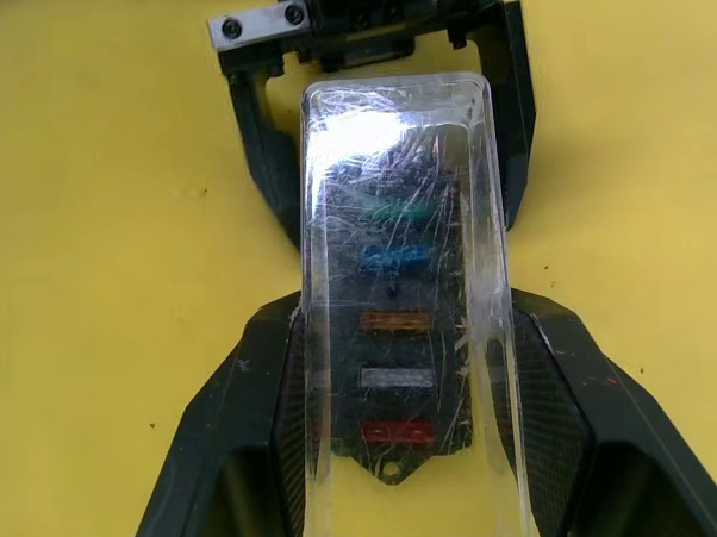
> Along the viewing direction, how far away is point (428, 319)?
Roughly 9 centimetres.
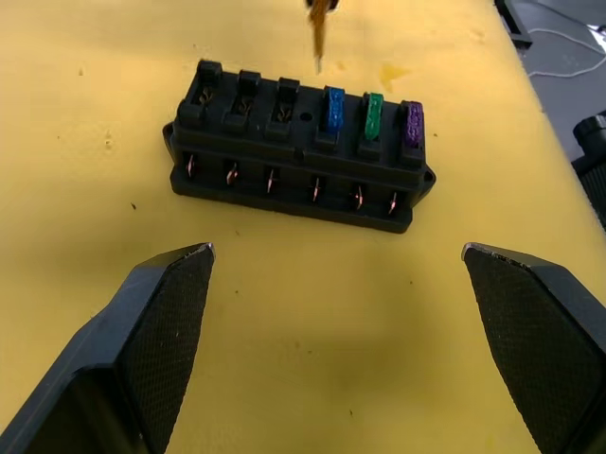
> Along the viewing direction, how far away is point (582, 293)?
Roughly 7 centimetres.
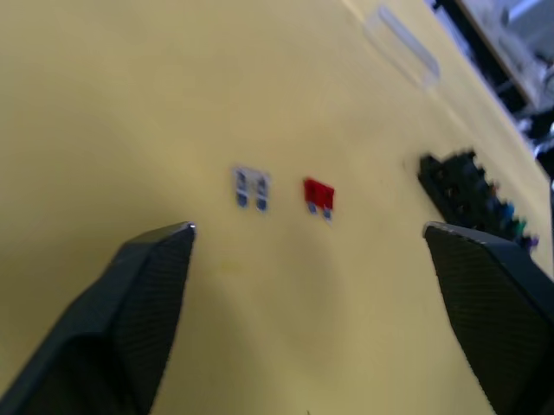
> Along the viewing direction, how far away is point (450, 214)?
Roughly 23 centimetres.
